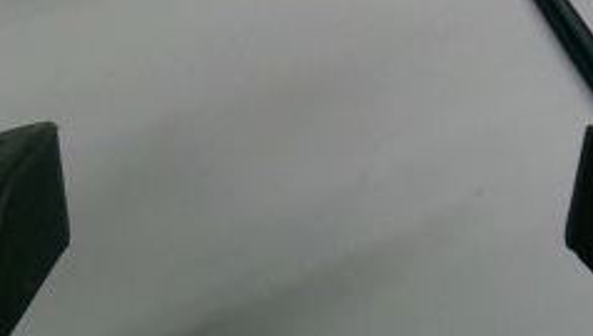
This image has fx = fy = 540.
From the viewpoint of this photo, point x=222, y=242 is fourteen centimetres away.
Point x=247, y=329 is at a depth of thirteen centimetres.
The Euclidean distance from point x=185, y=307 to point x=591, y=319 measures ten centimetres.
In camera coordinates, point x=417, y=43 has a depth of seventeen centimetres.
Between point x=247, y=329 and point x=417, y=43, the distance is ten centimetres.
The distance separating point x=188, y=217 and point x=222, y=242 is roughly one centimetre.
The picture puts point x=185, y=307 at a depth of thirteen centimetres.
